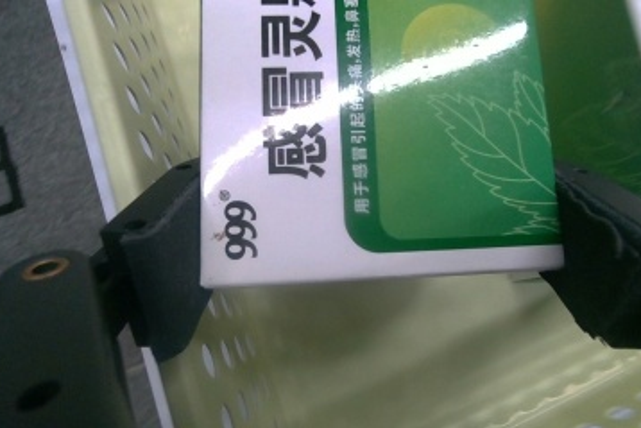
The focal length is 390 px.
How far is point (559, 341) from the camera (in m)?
0.17
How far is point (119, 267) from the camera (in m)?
0.07
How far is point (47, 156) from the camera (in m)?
0.92
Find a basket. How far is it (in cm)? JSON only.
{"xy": [439, 353], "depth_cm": 16.6}
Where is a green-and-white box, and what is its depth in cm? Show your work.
Position in the image: (378, 169)
Opposite edges: (203, 143), (548, 143)
Apparent span = 548 - 203 = 345 px
Real span ~ 6.9 cm
Distance = focal length * real span / apparent span = 390 * 6.9 / 345 = 7.8 cm
